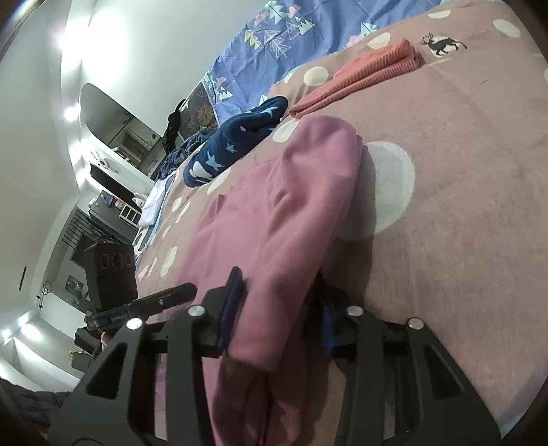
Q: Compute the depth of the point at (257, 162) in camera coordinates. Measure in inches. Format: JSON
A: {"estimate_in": 10.6}
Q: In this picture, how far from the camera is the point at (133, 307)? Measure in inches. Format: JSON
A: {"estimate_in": 6.0}
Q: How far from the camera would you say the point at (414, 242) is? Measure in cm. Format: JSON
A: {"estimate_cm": 7.5}
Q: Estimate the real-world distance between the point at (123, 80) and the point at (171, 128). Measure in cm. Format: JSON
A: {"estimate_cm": 87.0}
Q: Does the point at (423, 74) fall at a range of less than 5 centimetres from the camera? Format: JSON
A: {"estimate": false}
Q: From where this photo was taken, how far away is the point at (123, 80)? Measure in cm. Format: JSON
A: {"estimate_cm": 125.3}
